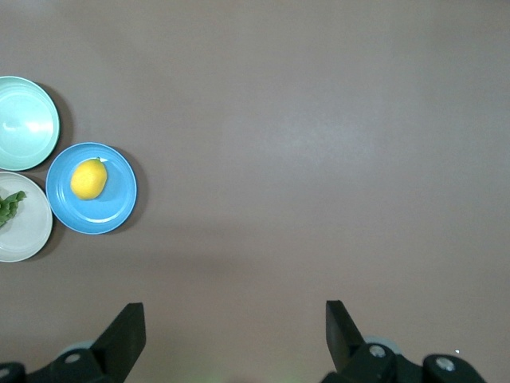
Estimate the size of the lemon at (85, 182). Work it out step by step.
True span ≈ 8.0 cm
Opposite edges: (75, 194), (103, 165)
Apparent span = √((103 − 75)² + (194 − 165)²) = 40 px
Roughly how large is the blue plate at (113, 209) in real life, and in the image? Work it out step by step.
True span ≈ 19.7 cm
Opposite edges: (92, 142), (92, 234)
Apparent span = 234 − 142 = 92 px
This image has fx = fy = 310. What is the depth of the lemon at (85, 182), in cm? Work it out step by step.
Depth = focal length × true span / apparent span = 310 × 8.0 / 40 = 62.0 cm
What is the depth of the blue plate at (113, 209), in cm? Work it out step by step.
Depth = focal length × true span / apparent span = 310 × 19.7 / 92 = 66.4 cm
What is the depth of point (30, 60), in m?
0.662
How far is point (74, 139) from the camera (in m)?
0.671
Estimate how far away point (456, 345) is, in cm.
68.6
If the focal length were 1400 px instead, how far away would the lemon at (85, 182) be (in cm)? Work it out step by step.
Depth = focal length × true span / apparent span = 1400 × 8.0 / 40 = 280.0 cm
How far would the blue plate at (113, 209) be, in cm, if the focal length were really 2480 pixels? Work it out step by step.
Depth = focal length × true span / apparent span = 2480 × 19.7 / 92 = 531.0 cm
